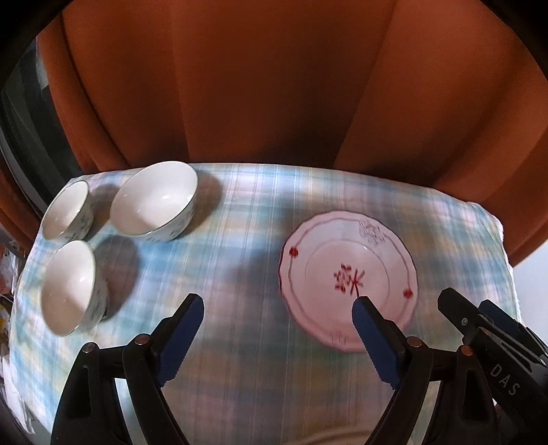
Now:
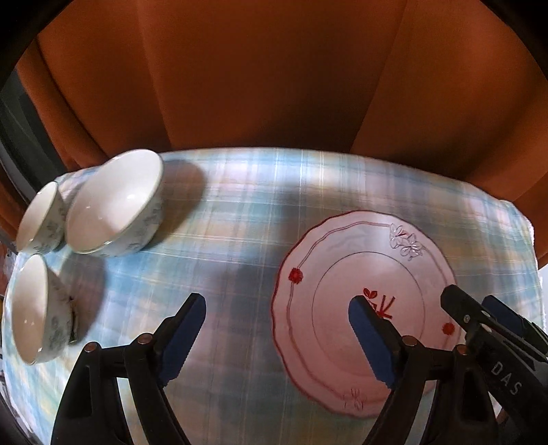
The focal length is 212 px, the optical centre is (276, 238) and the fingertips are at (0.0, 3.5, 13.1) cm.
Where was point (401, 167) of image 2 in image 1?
[374, 178]
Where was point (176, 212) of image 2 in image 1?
[198, 211]
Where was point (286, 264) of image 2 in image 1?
[286, 246]
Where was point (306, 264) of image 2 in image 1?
[300, 245]
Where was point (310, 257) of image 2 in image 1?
[302, 240]
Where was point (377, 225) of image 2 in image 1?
[350, 220]
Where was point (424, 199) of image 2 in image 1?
[392, 202]
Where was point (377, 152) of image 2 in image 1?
[355, 165]
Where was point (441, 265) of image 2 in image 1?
[401, 250]
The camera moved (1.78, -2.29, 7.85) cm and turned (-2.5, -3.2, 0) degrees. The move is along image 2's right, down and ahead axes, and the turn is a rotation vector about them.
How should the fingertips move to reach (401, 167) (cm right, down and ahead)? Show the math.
In image 1: (374, 178)
Lens distortion: too large to triangulate
Estimated depth ≈ 25.0 cm
Right of the camera ≈ 17.8 cm
Down from the camera ≈ -10.1 cm
From the fingertips = (right, down, depth) - fingertips = (17.8, -10.1, 25.0) - (0.0, 3.5, 13.1) = (17.8, -13.6, 11.9) cm
Would the fingertips close on that exact spot? no
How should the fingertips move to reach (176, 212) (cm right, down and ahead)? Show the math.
In image 1: (198, 211)
Lens distortion: too large to triangulate
Estimated depth ≈ 21.8 cm
Right of the camera ≈ -11.3 cm
Down from the camera ≈ -2.9 cm
From the fingertips = (right, down, depth) - fingertips = (-11.3, -2.9, 21.8) - (0.0, 3.5, 13.1) = (-11.3, -6.4, 8.7) cm
Would the fingertips close on that exact spot? no
